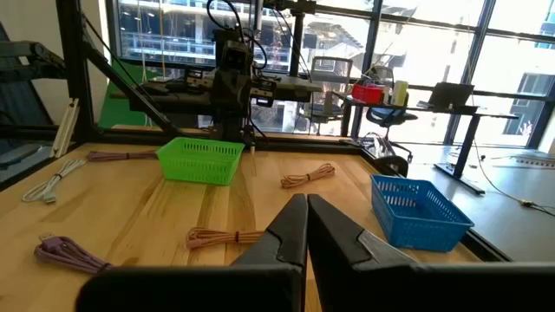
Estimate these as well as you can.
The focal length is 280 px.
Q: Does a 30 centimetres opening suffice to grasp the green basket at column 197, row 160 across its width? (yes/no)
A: yes
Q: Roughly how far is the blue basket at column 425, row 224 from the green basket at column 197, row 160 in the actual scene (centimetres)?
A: 39.4
